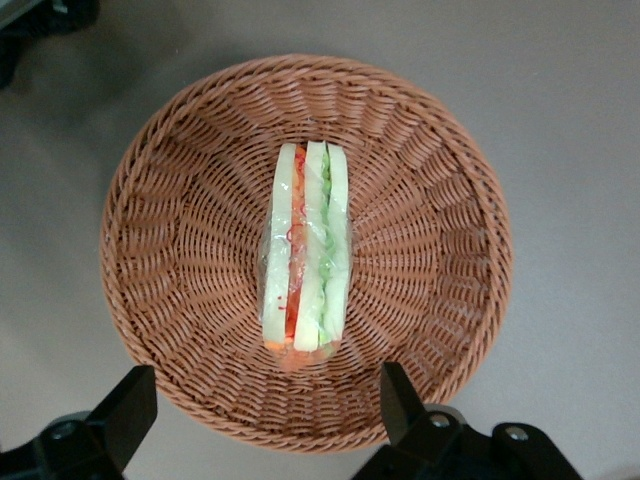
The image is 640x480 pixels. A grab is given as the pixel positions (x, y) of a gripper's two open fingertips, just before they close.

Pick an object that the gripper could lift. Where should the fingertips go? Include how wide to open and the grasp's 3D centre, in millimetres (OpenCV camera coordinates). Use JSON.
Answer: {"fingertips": [[255, 287], [359, 296]], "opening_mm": 61, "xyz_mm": [-9, 27, 226]}

